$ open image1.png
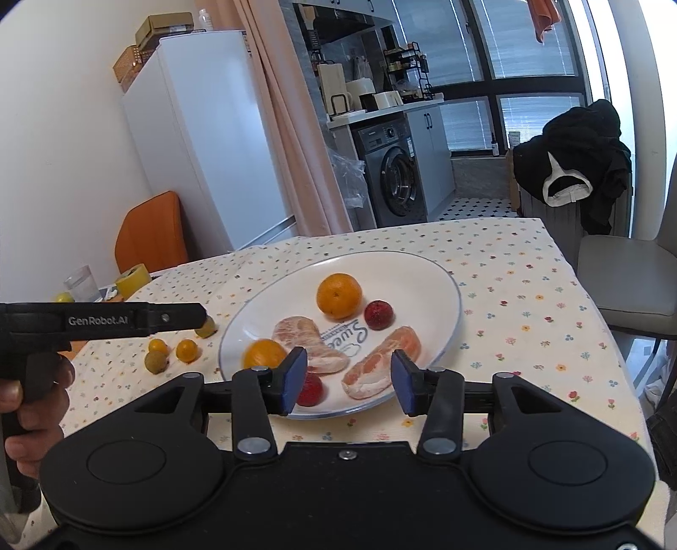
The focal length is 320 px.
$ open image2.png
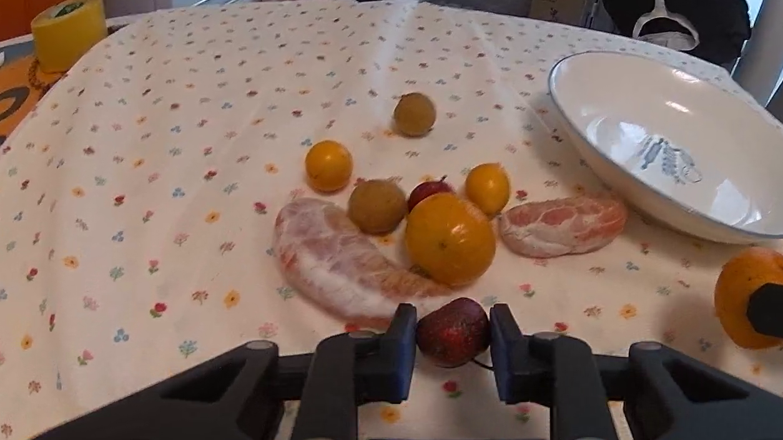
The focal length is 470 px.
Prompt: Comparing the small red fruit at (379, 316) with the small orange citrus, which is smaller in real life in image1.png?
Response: the small red fruit

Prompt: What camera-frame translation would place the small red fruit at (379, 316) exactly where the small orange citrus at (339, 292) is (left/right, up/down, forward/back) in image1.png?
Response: left 3.4 cm, up 1.9 cm, forward 1.7 cm

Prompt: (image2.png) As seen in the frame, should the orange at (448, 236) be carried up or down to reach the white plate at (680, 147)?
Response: up

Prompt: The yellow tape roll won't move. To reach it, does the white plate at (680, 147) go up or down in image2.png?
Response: up

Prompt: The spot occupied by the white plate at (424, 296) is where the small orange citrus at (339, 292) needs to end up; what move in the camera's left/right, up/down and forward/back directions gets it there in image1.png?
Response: right 7.4 cm, down 0.3 cm, back 1.3 cm

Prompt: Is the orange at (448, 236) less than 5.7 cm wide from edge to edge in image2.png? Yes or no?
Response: yes

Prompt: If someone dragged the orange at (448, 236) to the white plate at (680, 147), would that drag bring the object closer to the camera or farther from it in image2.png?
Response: farther

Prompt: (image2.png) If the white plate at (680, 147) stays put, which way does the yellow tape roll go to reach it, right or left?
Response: right

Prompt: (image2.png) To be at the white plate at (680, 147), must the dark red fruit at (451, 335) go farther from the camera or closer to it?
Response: farther

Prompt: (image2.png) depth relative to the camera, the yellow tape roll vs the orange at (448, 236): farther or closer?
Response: farther

